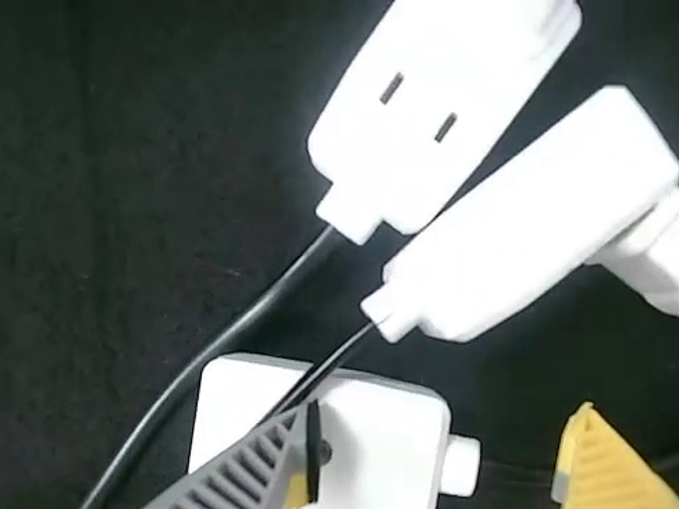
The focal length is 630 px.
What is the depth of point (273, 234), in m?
0.120
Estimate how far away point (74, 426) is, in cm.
12.7
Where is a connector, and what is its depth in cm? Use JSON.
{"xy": [445, 70], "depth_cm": 9.6}
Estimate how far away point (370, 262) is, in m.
0.119
